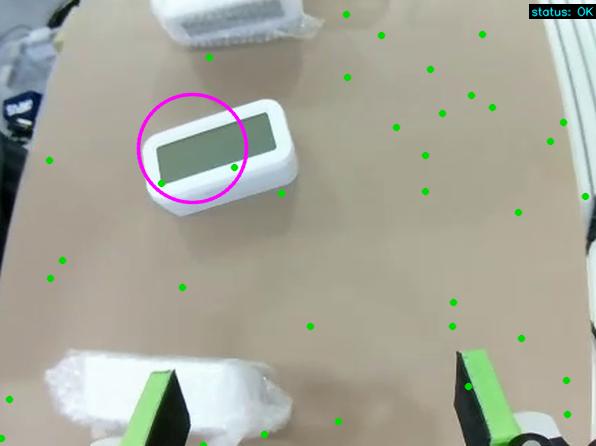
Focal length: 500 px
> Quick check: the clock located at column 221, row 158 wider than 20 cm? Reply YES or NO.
NO
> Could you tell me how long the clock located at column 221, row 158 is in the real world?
13.8 cm
